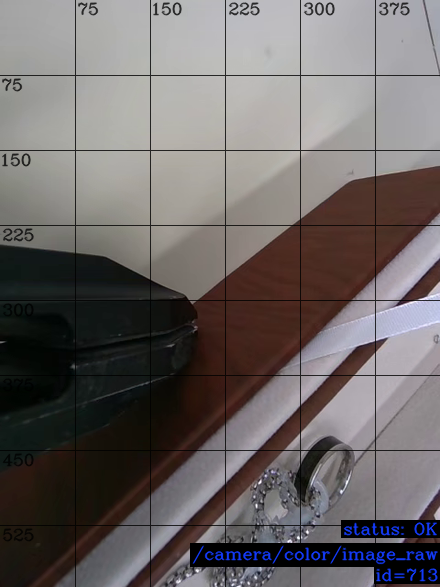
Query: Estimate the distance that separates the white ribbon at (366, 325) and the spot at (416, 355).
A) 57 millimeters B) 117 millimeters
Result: B
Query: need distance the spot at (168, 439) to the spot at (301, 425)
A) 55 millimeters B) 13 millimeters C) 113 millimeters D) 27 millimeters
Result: D
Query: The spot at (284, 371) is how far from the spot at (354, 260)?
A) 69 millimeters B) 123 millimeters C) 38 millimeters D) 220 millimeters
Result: C
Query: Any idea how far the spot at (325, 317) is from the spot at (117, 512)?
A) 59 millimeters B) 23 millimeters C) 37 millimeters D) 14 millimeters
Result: A
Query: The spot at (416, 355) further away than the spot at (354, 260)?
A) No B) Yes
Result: B
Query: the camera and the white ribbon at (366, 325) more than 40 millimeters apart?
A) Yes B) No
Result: A
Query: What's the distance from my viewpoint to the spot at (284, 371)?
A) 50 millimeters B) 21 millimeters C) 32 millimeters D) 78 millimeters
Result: D
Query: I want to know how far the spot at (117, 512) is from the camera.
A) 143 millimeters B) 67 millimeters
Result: B
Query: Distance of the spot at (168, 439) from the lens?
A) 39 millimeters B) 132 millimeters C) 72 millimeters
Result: C
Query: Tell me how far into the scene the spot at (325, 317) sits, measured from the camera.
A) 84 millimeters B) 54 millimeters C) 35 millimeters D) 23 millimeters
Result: A
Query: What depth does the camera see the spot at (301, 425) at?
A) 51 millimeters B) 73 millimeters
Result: B
